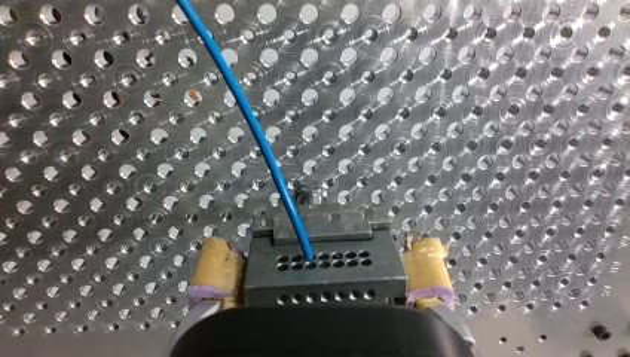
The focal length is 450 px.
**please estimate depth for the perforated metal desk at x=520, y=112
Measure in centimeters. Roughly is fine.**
24cm

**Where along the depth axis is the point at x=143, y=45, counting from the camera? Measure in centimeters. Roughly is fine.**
22cm

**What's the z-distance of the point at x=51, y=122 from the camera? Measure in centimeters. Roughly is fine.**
23cm

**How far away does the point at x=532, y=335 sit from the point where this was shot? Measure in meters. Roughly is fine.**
0.32m

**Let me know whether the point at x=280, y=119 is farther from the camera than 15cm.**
Yes

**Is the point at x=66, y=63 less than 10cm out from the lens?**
No

